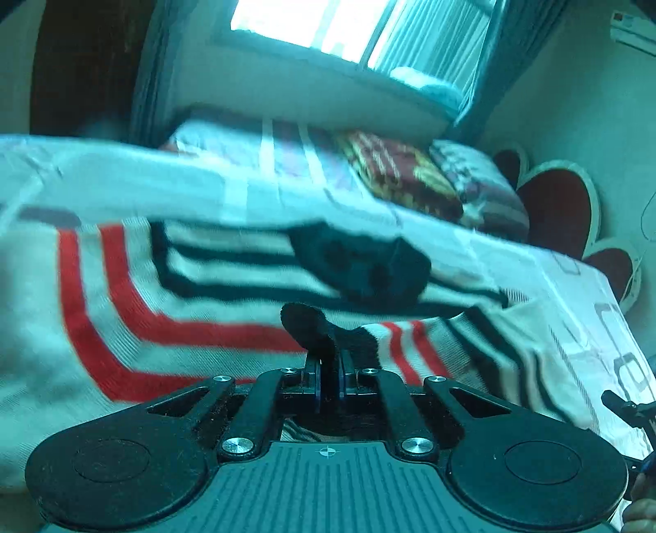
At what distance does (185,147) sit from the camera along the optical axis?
0.87 meters

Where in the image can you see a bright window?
[328,29]

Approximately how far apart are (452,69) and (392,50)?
68.7 cm

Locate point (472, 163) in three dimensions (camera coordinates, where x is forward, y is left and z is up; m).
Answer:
(1.457, -0.789, 0.668)

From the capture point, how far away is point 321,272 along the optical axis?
0.24m

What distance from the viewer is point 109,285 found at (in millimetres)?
156

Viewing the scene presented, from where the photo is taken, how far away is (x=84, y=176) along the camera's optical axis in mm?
207

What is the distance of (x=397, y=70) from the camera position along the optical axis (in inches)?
81.90

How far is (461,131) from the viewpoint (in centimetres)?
173.6

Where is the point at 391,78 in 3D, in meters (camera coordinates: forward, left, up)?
(1.528, -0.381, 1.263)

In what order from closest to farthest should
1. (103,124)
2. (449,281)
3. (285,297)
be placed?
(285,297)
(449,281)
(103,124)

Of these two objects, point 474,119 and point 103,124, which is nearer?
point 103,124

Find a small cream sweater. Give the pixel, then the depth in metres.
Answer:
(163, 295), 0.173 metres

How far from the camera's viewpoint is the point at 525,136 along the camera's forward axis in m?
1.61

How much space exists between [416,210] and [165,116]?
135.5 centimetres

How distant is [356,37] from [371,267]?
1.88m

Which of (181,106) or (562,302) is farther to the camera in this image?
(181,106)

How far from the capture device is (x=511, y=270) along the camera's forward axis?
1.378ft

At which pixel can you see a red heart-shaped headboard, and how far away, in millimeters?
[562,209], 1354 millimeters

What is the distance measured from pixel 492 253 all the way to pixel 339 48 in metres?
1.72
